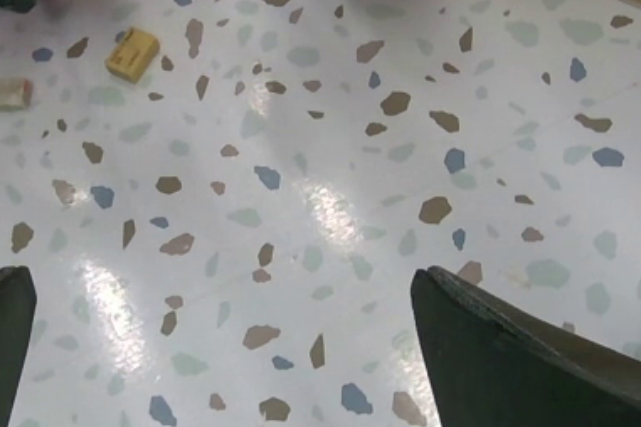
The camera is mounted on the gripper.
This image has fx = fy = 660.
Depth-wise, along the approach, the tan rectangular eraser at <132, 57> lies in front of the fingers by 26.4 centimeters.
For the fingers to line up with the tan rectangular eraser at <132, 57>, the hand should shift 5.9 centimeters to the left.
